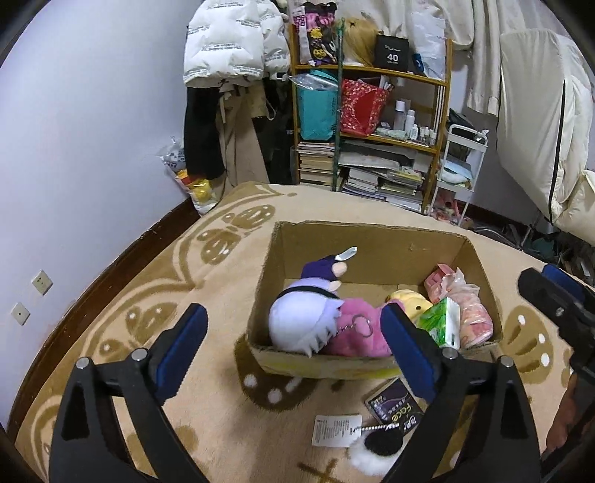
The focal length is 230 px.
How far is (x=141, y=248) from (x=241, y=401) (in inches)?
43.35

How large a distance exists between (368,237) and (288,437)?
24.7 centimetres

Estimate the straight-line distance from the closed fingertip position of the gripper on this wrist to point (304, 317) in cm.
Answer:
3.7

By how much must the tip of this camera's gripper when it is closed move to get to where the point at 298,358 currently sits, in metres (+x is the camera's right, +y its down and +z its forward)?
(0.003, 0.055, 0.032)

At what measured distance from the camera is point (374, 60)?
0.71 m

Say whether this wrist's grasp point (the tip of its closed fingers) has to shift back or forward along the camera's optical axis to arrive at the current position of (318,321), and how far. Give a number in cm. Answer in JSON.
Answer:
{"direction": "forward", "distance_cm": 2.6}

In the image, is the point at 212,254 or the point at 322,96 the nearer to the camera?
the point at 212,254

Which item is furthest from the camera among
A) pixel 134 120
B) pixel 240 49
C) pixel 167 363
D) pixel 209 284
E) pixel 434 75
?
pixel 134 120

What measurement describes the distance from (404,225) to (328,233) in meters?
0.27

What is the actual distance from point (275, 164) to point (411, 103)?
80.2 cm

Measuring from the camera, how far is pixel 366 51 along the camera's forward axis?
694 mm

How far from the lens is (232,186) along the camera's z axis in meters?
1.15

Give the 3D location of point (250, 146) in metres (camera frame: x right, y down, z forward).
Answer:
(-0.209, -0.462, 1.019)

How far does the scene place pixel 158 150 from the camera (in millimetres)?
939

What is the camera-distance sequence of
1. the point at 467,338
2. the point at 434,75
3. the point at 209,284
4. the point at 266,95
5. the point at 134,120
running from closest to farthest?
the point at 467,338 < the point at 209,284 < the point at 434,75 < the point at 134,120 < the point at 266,95

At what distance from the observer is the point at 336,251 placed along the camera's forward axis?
278mm

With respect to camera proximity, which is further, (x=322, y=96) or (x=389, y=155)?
(x=389, y=155)

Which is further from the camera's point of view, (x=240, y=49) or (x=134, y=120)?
(x=134, y=120)

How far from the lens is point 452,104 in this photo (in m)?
0.82

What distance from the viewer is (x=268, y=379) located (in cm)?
23.2

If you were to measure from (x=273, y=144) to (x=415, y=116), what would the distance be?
29.99 inches

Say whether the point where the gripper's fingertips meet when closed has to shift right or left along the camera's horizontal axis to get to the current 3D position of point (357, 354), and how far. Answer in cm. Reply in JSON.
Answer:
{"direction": "right", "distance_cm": 5.6}

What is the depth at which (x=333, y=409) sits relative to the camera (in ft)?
0.67

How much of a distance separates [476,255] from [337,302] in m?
0.19

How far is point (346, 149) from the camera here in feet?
3.44

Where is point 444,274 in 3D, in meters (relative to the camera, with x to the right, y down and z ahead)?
(0.195, 0.042, 0.250)

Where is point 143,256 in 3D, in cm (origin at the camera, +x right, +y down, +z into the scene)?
(-79.7, 7.2, 102.9)
